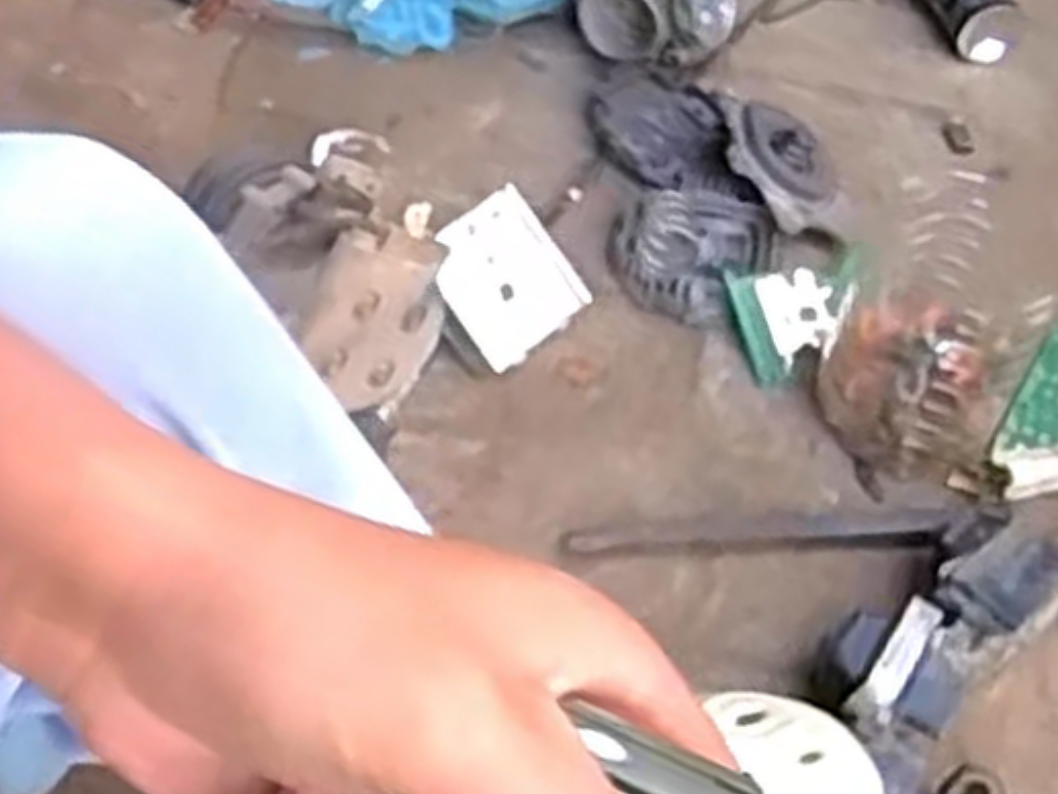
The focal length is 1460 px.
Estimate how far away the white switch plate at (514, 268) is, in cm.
92.5
